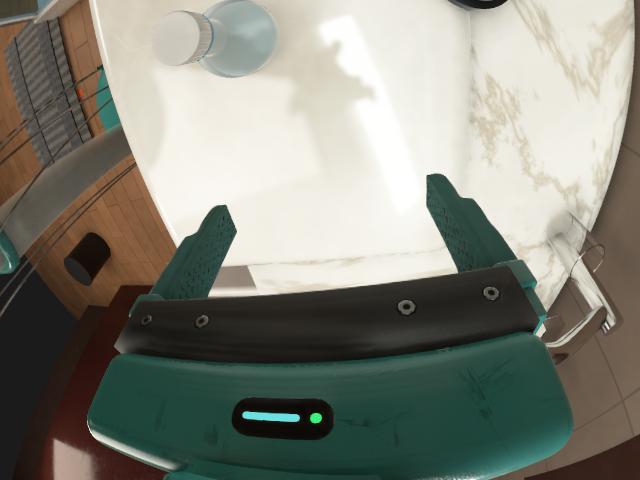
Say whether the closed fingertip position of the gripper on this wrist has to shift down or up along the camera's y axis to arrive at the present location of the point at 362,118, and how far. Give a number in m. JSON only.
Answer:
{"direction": "up", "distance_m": 0.098}

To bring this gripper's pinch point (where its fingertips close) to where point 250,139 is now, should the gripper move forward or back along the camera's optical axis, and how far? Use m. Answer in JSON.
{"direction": "forward", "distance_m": 0.120}

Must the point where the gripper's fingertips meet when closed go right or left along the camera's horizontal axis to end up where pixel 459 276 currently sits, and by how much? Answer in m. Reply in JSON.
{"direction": "right", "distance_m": 0.031}

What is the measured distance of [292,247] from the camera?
360mm

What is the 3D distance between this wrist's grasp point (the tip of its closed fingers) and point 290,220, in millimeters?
186

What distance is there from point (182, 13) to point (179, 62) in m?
0.029

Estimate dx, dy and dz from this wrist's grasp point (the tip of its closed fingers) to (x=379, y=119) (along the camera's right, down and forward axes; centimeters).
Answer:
(5.5, -9.8, 10.1)

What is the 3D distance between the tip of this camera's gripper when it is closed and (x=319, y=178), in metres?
0.153

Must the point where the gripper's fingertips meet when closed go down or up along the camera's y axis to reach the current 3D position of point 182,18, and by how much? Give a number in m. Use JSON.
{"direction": "up", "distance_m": 0.100}

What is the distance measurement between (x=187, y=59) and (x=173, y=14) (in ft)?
0.098

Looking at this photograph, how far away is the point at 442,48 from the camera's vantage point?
0.200m

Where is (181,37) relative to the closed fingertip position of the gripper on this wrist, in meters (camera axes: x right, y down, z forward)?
(-0.079, -0.091, -0.039)

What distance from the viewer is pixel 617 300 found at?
26.1 cm

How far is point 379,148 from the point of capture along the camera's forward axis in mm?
271

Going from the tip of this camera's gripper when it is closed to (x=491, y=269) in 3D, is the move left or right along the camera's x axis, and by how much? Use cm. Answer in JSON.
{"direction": "right", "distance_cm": 4.0}

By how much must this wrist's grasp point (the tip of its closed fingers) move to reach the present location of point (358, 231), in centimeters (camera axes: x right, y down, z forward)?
(4.4, 1.0, 18.8)

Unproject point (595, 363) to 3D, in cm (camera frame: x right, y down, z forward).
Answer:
(49.5, 22.2, 29.2)

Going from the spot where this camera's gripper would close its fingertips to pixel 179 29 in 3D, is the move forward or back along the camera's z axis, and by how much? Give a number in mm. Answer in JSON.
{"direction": "back", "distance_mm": 42}

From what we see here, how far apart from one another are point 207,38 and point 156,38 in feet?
0.101

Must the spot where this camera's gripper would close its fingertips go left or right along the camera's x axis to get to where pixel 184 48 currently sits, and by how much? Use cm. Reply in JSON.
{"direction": "left", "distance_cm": 7.7}
